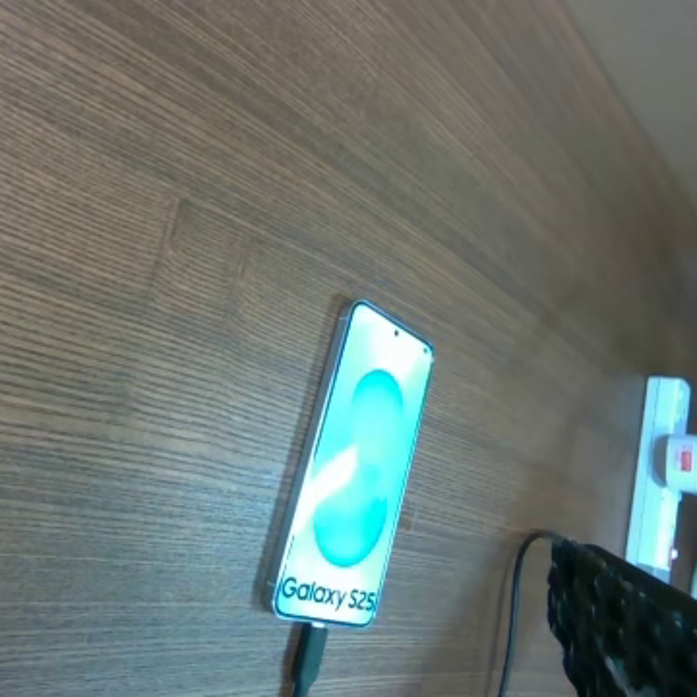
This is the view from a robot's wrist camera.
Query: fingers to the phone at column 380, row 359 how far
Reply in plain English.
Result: That's about 22.0 centimeters.
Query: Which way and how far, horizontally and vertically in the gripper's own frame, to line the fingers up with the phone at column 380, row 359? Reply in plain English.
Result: Shift 5.5 centimeters right and 6.7 centimeters down.
